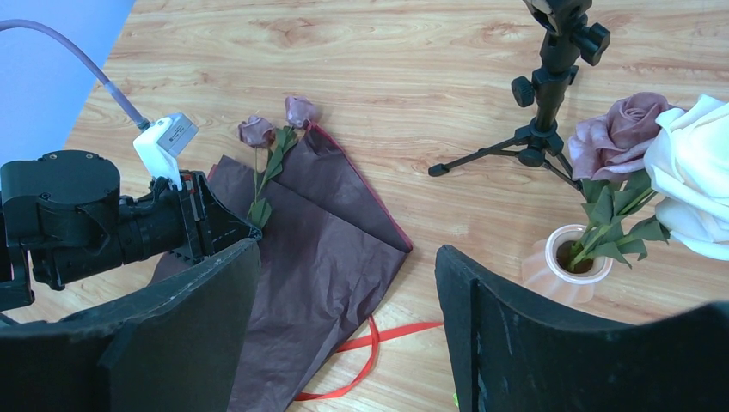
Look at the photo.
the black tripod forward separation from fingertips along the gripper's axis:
123 mm
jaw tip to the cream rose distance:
128 mm
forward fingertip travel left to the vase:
38 mm
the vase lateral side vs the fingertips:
Right
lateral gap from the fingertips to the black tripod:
Right: 126 mm
